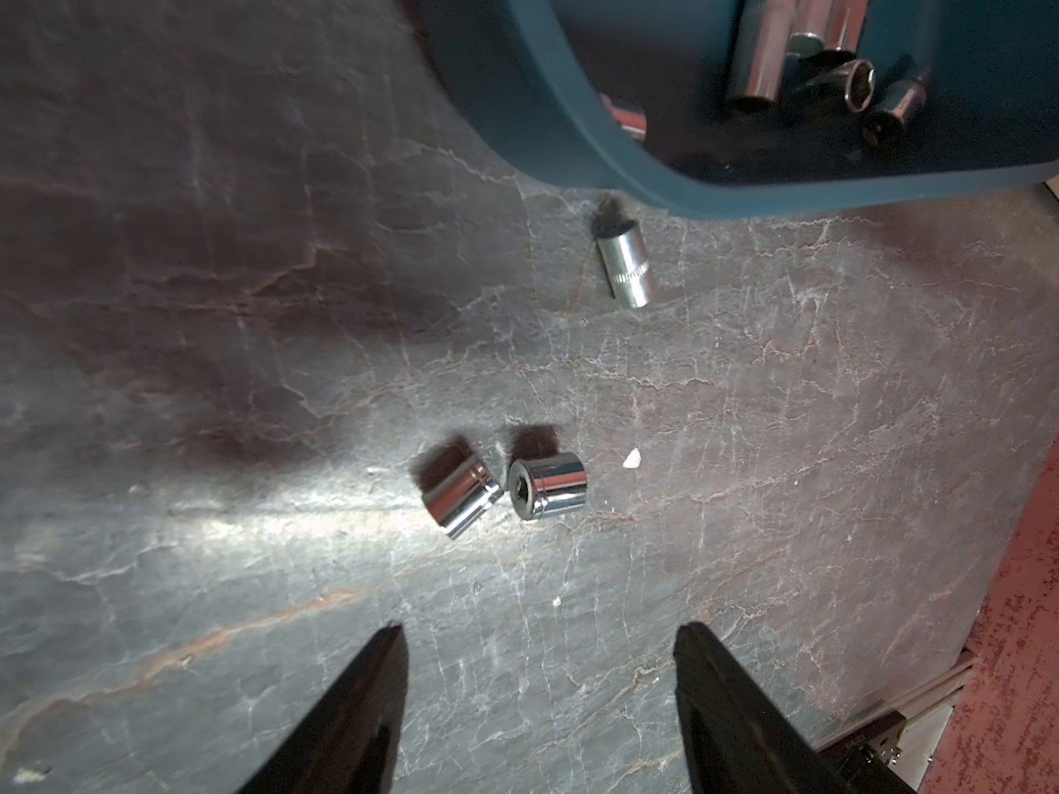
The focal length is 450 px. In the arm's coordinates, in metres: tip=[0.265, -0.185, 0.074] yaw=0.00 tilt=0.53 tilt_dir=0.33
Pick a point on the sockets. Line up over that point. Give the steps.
Sockets: at (547, 485)
Where the gripper would land: (463, 527)
Gap right in the picture ≈ 0.028 m
Gap up in the picture ≈ 0.007 m
Picture right, in the arm's axes = (cos(yaw), sin(yaw)) = (cos(0.00), sin(0.00)) = (1.000, 0.000)
Picture up, in the arm's axes = (-sin(yaw), cos(yaw)) = (0.000, 1.000)
Move = gap right · picture right + gap up · picture up = 0.028 · (1.000, 0.000) + 0.007 · (0.000, 1.000) = (0.028, 0.007) m
Goal = tip + move = (0.265, -0.185) + (0.028, 0.007) = (0.293, -0.178) m
Length of the move = √(0.028² + 0.007²) = 0.029 m
Lined up before the move (within 0.02 m)? 0.029 ≥ 0.02, so no
